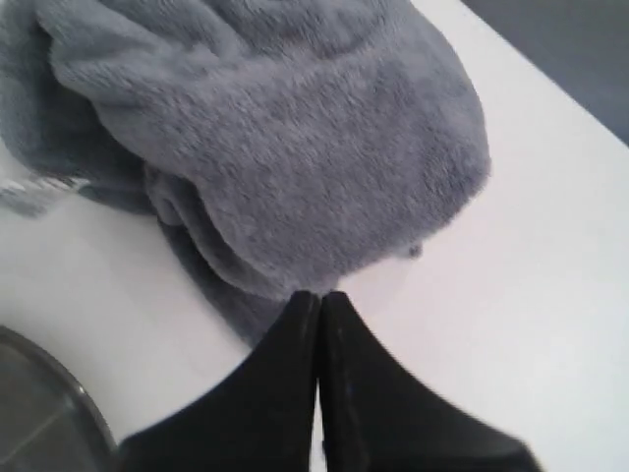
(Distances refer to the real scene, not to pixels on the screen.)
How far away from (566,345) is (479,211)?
0.094 meters

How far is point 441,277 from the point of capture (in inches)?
11.77

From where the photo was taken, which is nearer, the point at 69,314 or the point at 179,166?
the point at 179,166

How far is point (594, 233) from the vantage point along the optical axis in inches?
12.32

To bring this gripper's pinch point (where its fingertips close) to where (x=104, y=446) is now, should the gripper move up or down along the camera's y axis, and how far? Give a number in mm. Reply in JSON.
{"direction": "down", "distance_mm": 88}

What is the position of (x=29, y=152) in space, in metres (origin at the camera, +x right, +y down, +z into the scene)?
(-0.153, -0.034, 0.264)

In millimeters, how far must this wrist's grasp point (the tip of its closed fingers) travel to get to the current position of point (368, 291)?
177

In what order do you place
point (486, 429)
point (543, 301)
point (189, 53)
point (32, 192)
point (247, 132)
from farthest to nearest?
point (543, 301) > point (32, 192) > point (189, 53) > point (247, 132) > point (486, 429)

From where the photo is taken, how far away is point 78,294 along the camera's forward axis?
0.282 m

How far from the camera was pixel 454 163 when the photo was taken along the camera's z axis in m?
0.218

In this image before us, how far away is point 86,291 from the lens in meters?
0.283

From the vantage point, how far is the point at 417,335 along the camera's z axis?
28.9 cm

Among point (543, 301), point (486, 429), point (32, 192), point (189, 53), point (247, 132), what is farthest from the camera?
point (543, 301)

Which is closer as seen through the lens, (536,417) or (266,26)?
(266,26)

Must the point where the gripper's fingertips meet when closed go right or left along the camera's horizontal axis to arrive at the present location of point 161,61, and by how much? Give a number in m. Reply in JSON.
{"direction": "left", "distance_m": 0.068}

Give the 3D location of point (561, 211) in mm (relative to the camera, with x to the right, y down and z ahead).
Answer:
(160, -2, 315)

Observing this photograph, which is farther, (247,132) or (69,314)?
(69,314)

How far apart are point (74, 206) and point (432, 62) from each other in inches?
8.72

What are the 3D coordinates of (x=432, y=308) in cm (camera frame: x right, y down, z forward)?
(7.2, 5.6, 29.4)

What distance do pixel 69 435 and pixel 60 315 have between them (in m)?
0.064

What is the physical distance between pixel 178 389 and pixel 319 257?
139mm

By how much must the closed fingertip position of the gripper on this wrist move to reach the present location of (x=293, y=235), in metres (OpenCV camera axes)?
(-0.009, -0.026, 0.066)

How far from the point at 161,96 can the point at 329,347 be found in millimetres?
135

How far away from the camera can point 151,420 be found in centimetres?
26.8

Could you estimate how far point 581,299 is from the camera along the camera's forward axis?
30.2 cm

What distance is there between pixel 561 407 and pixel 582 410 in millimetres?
12

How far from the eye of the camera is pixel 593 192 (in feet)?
1.051
